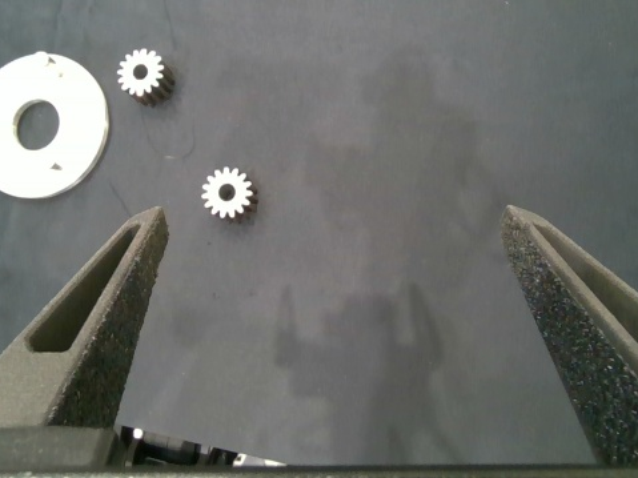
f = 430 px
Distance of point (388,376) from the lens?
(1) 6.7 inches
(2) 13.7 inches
2
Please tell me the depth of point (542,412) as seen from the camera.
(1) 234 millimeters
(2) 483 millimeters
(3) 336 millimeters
3
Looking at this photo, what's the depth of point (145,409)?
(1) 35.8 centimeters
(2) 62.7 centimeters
1
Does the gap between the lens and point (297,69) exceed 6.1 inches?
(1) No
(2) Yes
2
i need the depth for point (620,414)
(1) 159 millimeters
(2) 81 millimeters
2
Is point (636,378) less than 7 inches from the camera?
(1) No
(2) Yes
2
